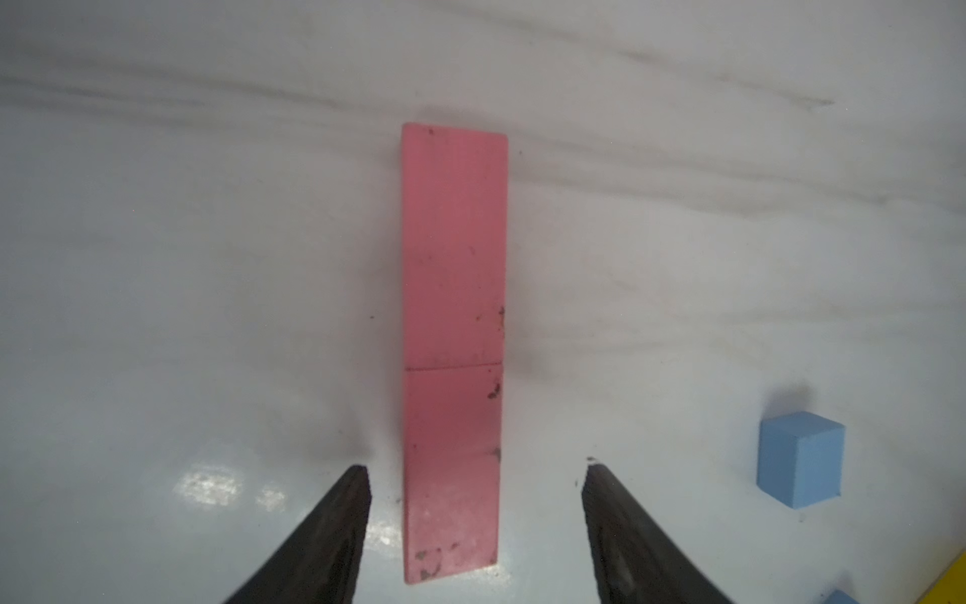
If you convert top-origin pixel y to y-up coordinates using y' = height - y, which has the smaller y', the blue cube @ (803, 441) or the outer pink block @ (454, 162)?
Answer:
the blue cube
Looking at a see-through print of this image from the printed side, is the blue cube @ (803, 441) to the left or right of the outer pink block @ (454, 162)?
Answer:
right
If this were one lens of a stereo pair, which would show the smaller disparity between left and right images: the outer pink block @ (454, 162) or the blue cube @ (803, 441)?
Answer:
the blue cube
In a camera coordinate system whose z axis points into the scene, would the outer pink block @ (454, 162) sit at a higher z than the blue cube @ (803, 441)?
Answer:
no
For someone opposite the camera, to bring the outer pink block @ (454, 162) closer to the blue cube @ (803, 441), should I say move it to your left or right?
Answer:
left
